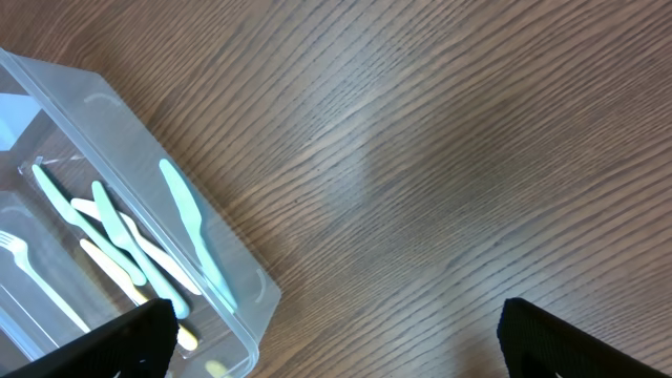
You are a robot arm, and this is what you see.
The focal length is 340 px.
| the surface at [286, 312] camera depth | 14.1 inches. |
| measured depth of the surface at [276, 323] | 14.3 inches. |
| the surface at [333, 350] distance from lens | 14.1 inches. |
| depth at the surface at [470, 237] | 12.0 inches. |
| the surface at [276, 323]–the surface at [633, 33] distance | 15.8 inches. |
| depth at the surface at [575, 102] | 10.5 inches. |
